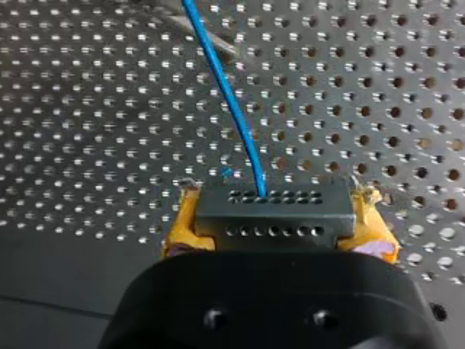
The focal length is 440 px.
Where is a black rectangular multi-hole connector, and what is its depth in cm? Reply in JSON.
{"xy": [301, 217], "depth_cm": 11.7}
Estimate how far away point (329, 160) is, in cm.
32.7
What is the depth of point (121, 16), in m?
0.36
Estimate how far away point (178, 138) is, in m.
0.36
